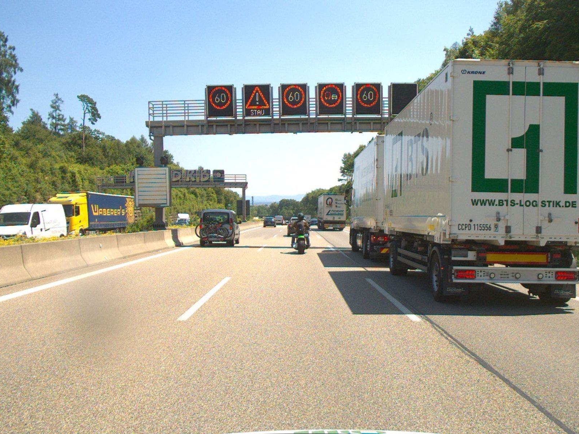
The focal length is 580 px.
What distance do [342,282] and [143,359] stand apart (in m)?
7.97

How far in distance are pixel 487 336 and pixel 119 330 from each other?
4.89 metres

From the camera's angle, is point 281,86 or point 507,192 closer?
point 507,192

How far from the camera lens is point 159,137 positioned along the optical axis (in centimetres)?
3071

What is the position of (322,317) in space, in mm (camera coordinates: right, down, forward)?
(513, 1477, 9044)

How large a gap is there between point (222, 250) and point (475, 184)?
62.2ft

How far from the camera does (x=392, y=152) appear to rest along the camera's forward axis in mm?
15834

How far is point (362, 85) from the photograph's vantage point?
2996cm

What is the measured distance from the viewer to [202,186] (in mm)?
80334

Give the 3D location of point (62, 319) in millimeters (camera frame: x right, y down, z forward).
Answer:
(-3434, 1475, 8970)

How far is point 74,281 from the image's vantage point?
549 inches

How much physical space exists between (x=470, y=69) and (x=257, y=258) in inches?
556

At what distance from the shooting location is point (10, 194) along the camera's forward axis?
60.5 meters

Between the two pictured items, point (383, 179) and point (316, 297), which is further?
point (383, 179)

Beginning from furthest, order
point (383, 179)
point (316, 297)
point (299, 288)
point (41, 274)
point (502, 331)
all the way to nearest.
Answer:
point (383, 179)
point (41, 274)
point (299, 288)
point (316, 297)
point (502, 331)

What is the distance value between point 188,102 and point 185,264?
13.6 m

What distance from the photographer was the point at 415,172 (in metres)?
12.7

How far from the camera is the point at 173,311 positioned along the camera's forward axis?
9433 mm

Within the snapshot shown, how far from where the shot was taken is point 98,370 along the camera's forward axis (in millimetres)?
5914

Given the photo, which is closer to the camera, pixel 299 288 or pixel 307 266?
pixel 299 288

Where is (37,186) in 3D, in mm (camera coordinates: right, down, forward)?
(-29252, -3350, 68780)

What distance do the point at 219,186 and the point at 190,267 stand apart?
206 ft

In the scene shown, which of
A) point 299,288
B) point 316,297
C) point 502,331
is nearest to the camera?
point 502,331
